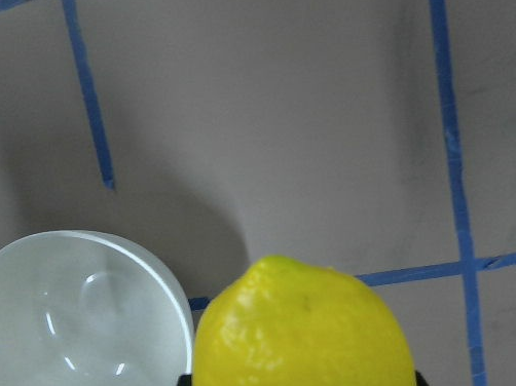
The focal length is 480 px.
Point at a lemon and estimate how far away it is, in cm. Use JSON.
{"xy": [305, 383], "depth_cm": 11.8}
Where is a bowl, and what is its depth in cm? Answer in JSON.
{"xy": [77, 320], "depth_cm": 37.4}
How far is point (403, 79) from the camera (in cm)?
31.8
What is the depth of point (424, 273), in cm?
34.3
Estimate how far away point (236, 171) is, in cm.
34.0
